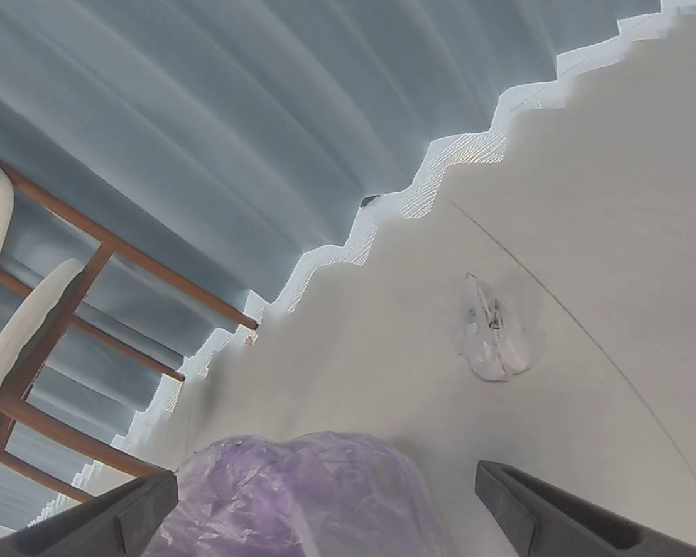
The spot at pixel column 350, row 161 is at a depth of sixty-three centimetres.
The distance between the camera and the spot at pixel column 162, row 127 comes out to fifty-three centimetres.
Behind the spot at pixel column 470, row 439, at a greater camera distance, sits the spot at pixel column 258, row 61, by seventeen centimetres.
